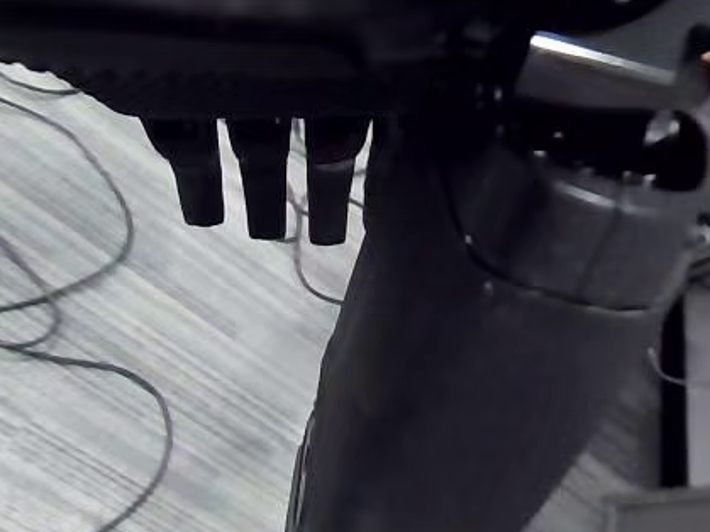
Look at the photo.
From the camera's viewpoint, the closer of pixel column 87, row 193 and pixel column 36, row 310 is pixel column 36, row 310.
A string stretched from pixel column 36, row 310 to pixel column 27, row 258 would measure 0.071m.
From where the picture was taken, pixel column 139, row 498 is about 0.574m away.
